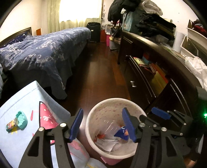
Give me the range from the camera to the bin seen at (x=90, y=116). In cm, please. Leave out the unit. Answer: 24.2
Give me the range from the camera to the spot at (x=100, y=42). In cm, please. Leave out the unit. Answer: 236.5
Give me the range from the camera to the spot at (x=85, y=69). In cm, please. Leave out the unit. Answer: 117.4
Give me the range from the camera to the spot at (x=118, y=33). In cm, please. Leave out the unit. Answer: 127.3
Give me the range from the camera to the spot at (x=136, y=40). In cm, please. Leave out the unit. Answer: 60.3
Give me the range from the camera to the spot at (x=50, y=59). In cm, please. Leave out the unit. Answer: 35.3
